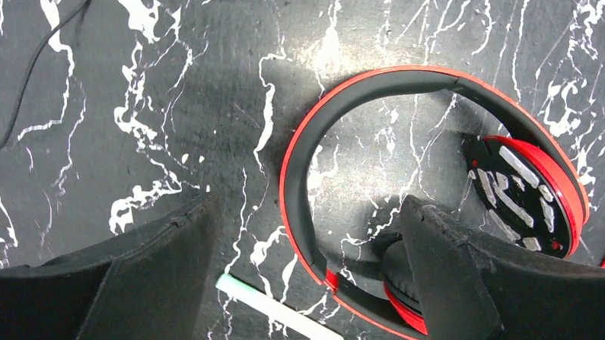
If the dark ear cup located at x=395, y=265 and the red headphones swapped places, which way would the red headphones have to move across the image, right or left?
Left
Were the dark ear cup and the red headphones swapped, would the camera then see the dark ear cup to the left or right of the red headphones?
Right
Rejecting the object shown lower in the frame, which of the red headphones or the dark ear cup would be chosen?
The red headphones
